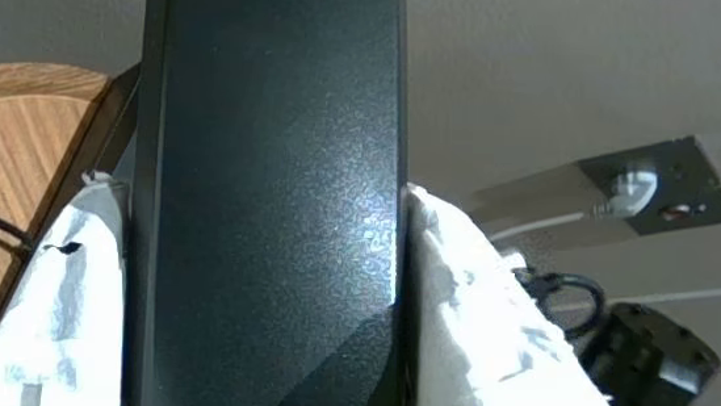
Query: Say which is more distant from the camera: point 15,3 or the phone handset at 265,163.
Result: point 15,3
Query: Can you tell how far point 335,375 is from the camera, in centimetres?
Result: around 10.0 cm
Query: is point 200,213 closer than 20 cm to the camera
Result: yes
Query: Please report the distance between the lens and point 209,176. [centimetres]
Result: around 10.3 cm
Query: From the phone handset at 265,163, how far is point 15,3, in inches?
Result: around 20.0 in
